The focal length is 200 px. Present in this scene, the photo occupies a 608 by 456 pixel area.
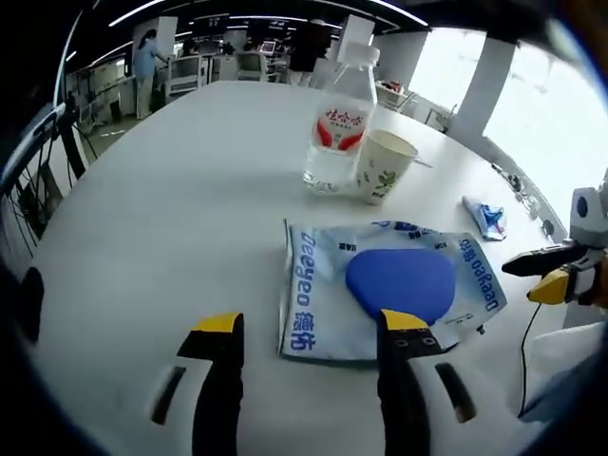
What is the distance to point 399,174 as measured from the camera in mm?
209

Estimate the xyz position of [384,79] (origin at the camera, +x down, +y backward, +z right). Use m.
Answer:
(-3.945, -4.075, 1.975)

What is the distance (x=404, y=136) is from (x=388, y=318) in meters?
0.594

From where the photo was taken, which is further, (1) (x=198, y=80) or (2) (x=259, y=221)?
(1) (x=198, y=80)

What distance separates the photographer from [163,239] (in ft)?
0.499

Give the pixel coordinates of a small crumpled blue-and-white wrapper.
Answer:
(485, 218)

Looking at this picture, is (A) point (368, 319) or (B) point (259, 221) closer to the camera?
(A) point (368, 319)

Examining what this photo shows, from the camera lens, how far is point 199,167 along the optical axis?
0.758ft

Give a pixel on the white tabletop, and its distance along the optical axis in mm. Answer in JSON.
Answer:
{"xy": [161, 218], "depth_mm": 166}

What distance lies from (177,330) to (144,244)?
91mm

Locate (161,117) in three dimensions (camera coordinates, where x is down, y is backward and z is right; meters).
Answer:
(-0.270, -0.339, -0.374)

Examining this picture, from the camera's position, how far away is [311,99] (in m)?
0.586

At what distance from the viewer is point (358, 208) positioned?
237mm

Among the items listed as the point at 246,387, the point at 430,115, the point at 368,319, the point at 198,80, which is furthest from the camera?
the point at 430,115

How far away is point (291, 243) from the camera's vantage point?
0.155 meters

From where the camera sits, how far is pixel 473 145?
3.903 feet

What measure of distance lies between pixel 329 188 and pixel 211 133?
243 mm

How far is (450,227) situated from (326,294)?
0.248 metres

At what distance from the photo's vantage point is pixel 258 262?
16.3cm
